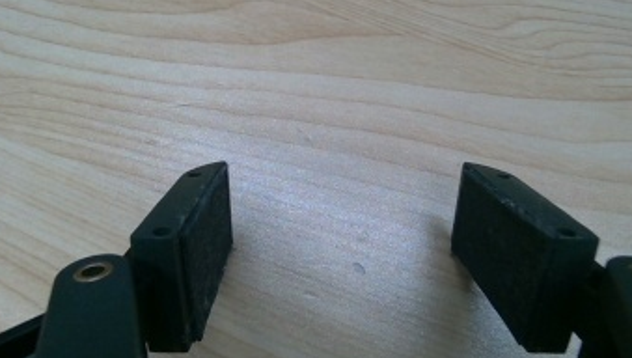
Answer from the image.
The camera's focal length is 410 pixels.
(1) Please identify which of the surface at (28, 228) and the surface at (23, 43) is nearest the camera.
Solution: The surface at (28, 228).
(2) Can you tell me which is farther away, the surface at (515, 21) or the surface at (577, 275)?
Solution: The surface at (515, 21).
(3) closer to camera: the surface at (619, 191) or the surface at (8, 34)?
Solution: The surface at (619, 191).
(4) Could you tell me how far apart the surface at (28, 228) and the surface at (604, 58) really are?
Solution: About 193 mm.
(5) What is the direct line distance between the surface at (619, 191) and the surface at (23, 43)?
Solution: About 202 mm.
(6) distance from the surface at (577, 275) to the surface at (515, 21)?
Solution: About 117 mm.
